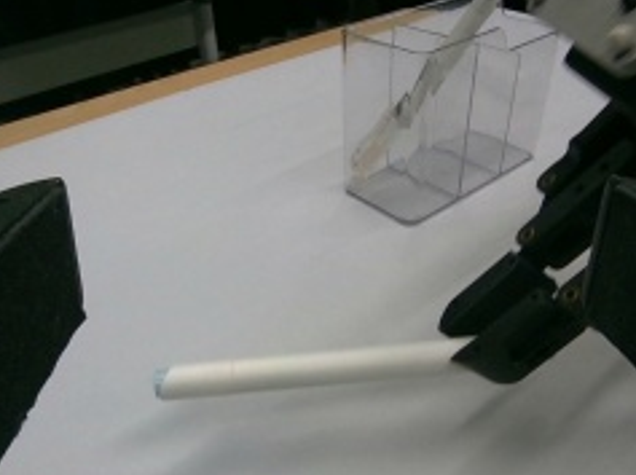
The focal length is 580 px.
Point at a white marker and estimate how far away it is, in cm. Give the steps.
Pixel: (417, 358)
Opposite edges: (154, 384), (453, 355)
Span in the image = √((453 − 154)² + (384 − 355)²) = 300 px
Physical span ≈ 11.3 cm
Distance = focal length × physical span / span in the image = 580 × 11.3 / 300 = 21.8 cm
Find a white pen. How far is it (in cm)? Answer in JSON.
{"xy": [444, 60], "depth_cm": 29.0}
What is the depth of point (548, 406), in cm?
23.3
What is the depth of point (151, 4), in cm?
197.4
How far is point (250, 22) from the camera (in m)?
2.143
